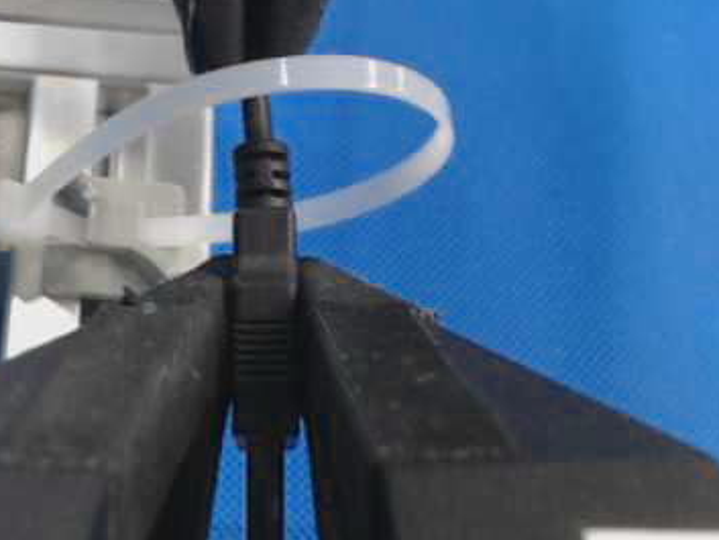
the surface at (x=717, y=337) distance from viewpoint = 24.3 cm.
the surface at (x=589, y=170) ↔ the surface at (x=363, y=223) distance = 4.9 cm.
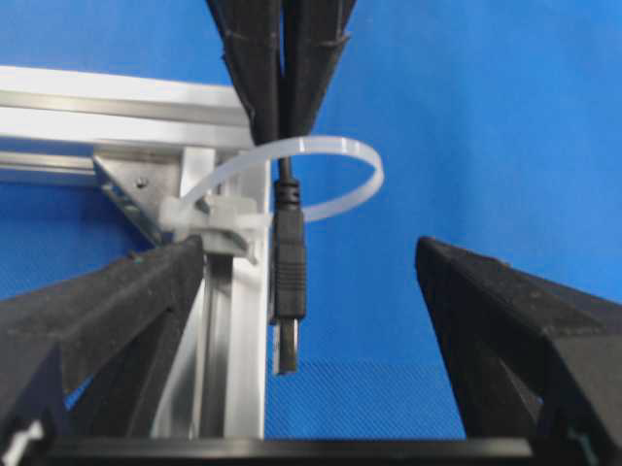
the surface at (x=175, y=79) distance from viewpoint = 26.1 cm.
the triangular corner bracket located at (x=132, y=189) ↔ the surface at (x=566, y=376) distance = 15.7 cm.
